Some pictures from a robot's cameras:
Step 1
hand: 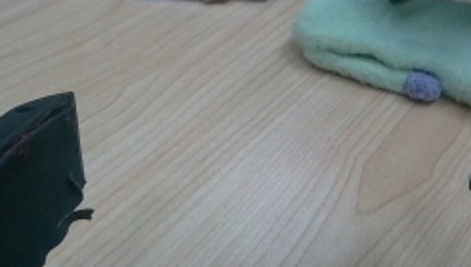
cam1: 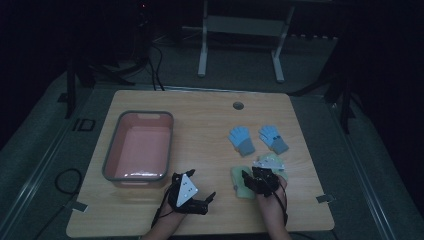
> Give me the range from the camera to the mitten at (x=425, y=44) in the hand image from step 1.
~18.6 centimetres
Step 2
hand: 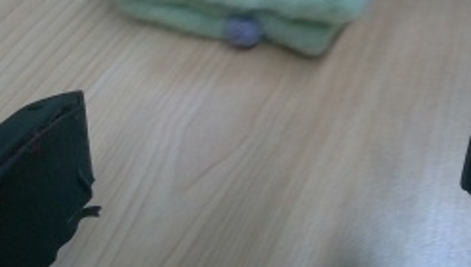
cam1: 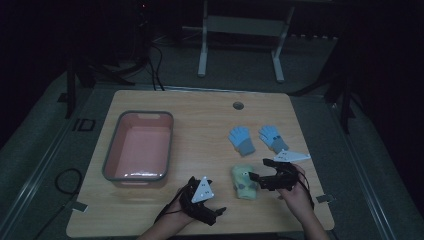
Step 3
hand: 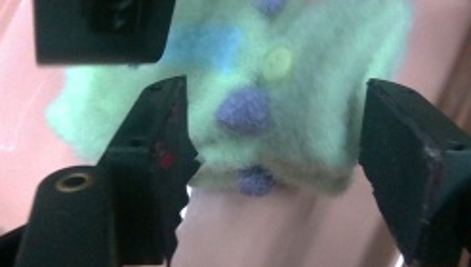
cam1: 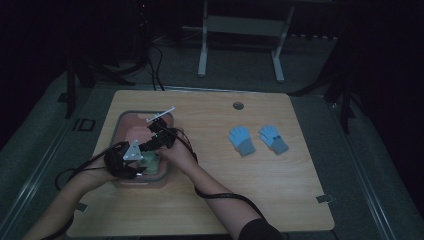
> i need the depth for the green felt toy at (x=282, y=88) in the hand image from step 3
~12.3 centimetres
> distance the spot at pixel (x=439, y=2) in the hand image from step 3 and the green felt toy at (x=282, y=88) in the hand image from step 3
~8.1 centimetres
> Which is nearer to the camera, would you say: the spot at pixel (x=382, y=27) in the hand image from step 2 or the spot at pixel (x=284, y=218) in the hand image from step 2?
The spot at pixel (x=284, y=218) in the hand image from step 2
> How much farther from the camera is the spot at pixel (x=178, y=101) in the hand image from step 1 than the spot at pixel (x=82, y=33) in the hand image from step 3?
13.1 centimetres
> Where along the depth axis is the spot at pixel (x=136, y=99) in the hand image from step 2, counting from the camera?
~16.2 centimetres
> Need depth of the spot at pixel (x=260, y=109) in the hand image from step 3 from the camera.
~12.3 centimetres
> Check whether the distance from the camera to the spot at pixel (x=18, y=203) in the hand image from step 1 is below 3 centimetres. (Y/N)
N
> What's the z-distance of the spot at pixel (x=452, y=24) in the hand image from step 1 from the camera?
~19.3 centimetres
